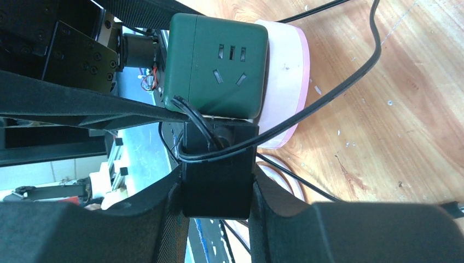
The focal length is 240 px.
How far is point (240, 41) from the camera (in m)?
0.13
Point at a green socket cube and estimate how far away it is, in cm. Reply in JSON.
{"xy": [216, 46], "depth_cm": 13.0}
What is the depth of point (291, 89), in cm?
14.9
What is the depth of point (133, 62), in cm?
44.2
